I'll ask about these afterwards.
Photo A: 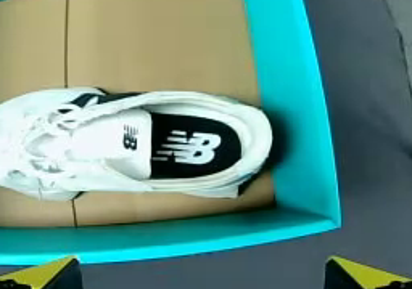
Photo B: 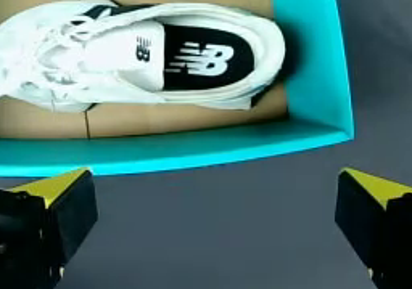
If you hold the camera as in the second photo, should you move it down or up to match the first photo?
up
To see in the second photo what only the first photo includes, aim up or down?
up
